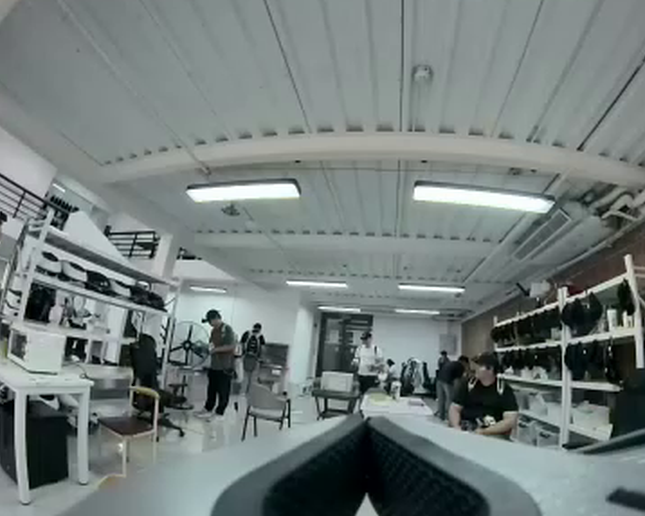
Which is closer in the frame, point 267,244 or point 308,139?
point 308,139

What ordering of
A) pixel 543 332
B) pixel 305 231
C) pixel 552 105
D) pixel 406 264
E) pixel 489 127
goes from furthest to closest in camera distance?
pixel 406 264, pixel 305 231, pixel 543 332, pixel 489 127, pixel 552 105

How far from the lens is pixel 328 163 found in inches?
99.53

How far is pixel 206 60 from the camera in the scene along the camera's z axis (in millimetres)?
1609

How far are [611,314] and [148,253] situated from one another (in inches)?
358.55

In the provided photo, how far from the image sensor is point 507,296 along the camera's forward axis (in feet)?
14.636

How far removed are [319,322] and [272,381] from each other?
1499 mm

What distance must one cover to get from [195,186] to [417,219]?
2511mm

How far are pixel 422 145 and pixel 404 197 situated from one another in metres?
0.991

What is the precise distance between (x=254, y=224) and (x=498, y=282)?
4.528 metres

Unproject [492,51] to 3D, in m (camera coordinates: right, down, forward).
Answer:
(0.939, -1.256, 1.219)

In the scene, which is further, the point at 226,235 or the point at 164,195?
the point at 226,235

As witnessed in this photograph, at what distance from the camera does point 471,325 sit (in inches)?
189.70

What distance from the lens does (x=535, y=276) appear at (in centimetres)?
382.6

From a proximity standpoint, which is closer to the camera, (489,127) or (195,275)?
(489,127)

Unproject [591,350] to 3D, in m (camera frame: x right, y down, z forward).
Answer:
(2.372, 0.786, 1.618)

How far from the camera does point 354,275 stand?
523.6cm

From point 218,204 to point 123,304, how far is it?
1.662 metres

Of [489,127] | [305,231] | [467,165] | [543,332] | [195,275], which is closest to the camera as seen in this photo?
[489,127]

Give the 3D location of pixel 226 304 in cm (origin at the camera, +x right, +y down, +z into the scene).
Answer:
(-203.8, 93.6, 561.0)

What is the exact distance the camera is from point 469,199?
2016 millimetres

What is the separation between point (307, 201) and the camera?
324.8cm

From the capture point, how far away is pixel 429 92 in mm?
1623
